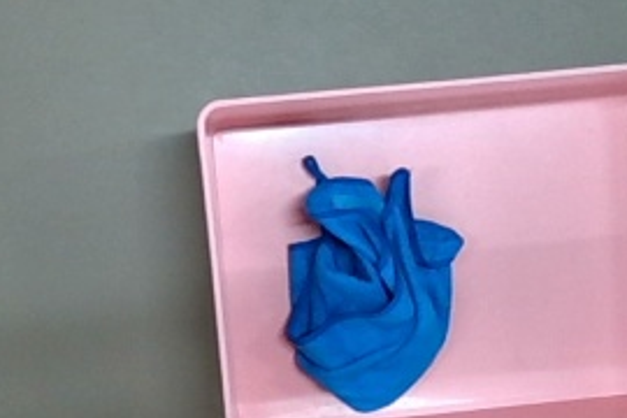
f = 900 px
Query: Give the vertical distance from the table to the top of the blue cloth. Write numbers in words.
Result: Five centimetres.
